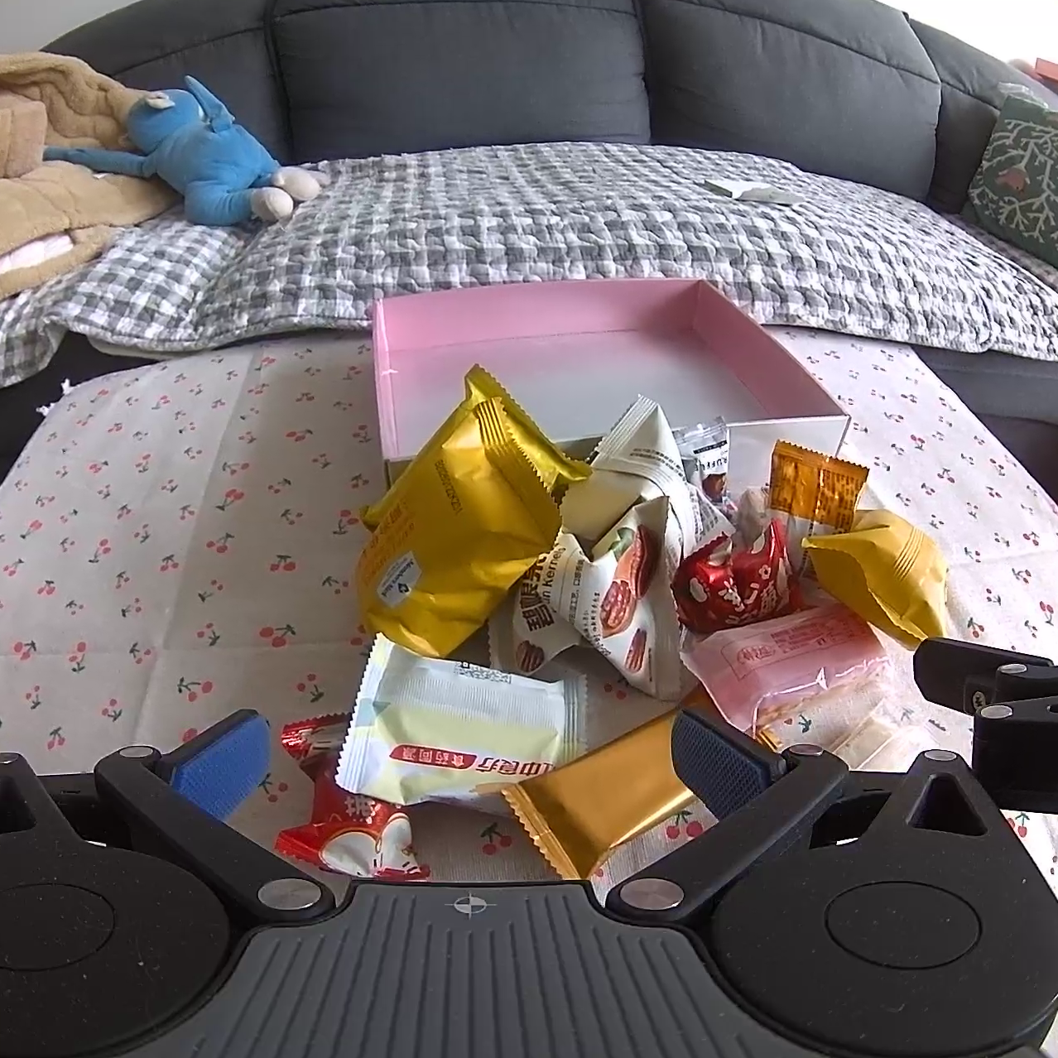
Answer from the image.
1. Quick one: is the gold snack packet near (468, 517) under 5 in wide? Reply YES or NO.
YES
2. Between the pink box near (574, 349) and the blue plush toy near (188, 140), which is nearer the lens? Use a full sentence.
Of the blue plush toy near (188, 140) and the pink box near (574, 349), the lower depth value goes to the pink box.
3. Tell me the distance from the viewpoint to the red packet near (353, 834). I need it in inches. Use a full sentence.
The red packet near (353, 834) has a depth from the camera of 7 in.
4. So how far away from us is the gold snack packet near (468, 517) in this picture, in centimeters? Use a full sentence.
Relative to the camera, the gold snack packet near (468, 517) sits at a depth of 20 cm.
